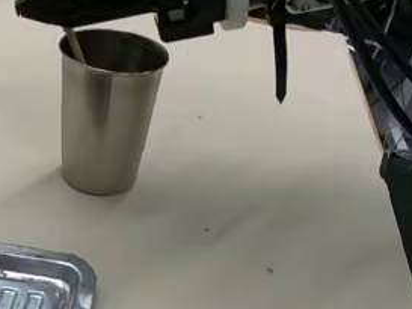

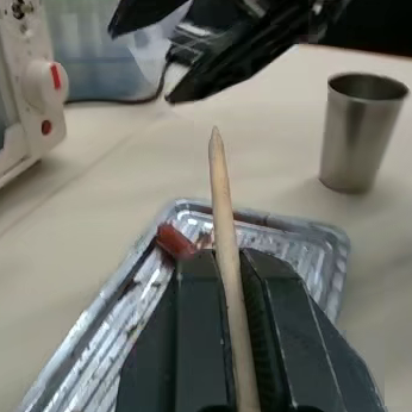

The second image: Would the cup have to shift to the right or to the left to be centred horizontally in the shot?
left
